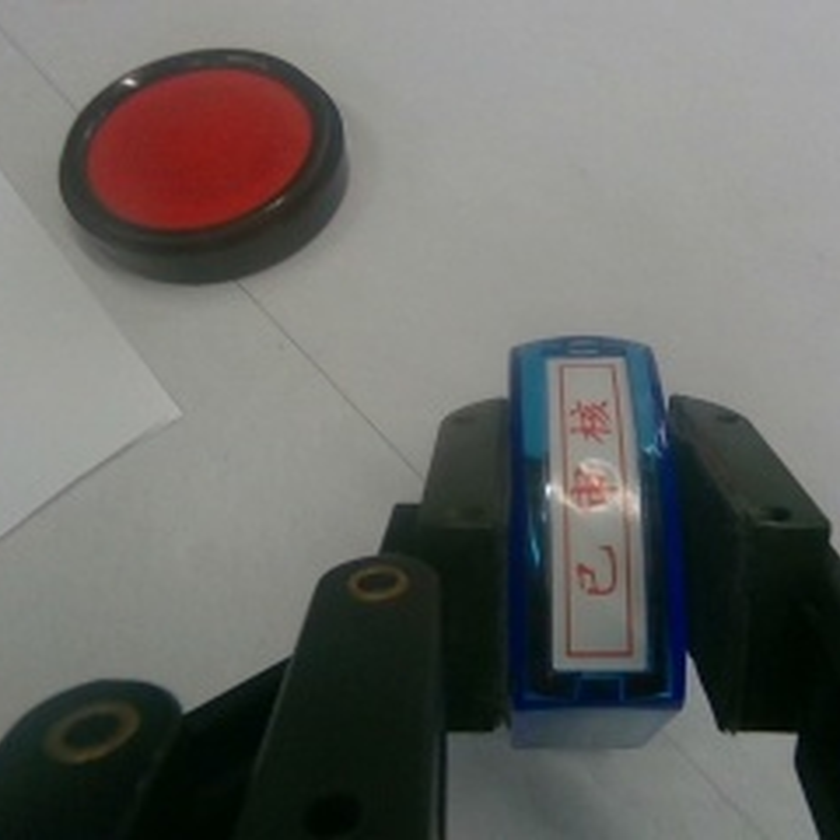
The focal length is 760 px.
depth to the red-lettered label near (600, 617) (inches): 3.2
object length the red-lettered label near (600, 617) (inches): 1.4
